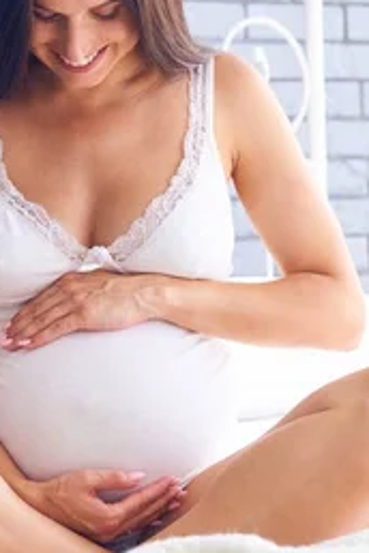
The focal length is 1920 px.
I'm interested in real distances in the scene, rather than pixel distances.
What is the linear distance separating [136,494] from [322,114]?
1582mm

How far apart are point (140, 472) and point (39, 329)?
0.59 ft

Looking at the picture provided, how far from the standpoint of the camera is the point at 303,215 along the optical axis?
6.87ft

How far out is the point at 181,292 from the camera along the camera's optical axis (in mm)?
1990

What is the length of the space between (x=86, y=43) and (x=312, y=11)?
143 cm

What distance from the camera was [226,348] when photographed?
2.06m

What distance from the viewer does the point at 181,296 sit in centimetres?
199

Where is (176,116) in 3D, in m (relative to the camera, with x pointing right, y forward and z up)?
(-0.01, 2.10, 0.17)

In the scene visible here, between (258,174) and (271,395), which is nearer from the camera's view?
(258,174)

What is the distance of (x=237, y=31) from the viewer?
3377mm

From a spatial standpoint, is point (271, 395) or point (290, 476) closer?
point (290, 476)

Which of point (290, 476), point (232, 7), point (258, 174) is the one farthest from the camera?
point (232, 7)

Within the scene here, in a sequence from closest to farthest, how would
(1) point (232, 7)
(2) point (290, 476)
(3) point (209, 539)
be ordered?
(3) point (209, 539) < (2) point (290, 476) < (1) point (232, 7)

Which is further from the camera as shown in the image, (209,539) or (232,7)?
(232,7)

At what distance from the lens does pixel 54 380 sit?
6.44 feet

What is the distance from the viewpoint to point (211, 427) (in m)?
2.01

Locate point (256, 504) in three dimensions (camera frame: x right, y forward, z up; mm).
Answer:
(66, 1794, -212)

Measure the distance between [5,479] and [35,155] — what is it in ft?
1.19

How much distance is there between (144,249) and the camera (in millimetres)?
2012

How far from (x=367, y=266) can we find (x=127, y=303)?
1.74 m

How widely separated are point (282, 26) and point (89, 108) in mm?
1383

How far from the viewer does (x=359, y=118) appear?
3664 mm

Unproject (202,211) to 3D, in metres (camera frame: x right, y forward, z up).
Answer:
(0.02, 2.04, 0.07)
